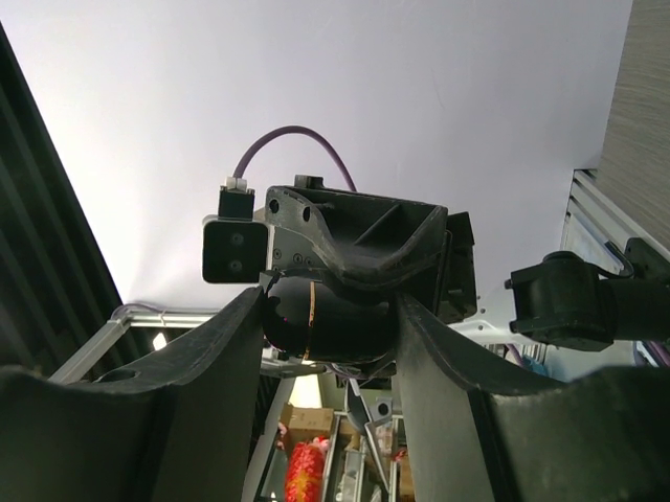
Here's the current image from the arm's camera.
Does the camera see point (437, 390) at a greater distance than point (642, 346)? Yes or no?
No.
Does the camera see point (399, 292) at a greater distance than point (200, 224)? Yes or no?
No.
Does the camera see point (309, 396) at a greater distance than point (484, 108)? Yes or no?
Yes.
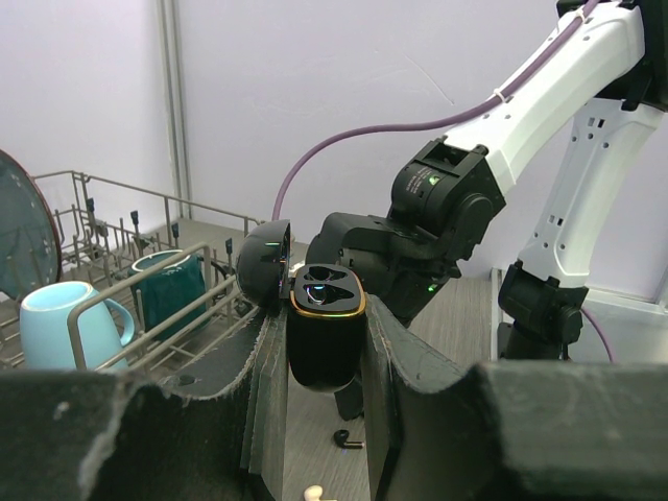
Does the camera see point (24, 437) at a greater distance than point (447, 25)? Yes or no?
No.
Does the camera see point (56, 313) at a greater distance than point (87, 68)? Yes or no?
No.
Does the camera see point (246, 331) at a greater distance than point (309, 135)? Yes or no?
No.
